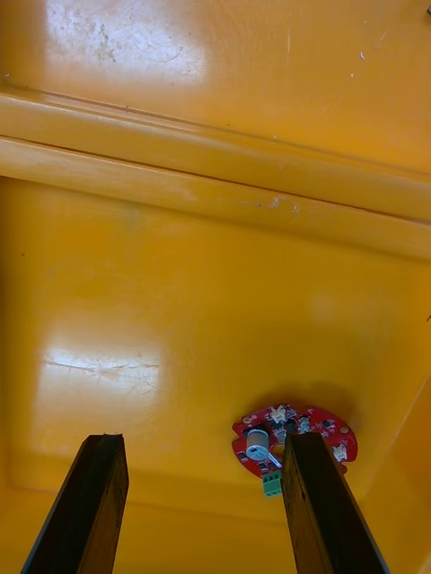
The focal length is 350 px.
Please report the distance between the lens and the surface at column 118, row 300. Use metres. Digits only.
0.233
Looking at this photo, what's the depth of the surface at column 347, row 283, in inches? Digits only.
8.9
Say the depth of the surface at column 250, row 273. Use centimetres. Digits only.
22.4
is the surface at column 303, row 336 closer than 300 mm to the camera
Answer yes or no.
Yes.
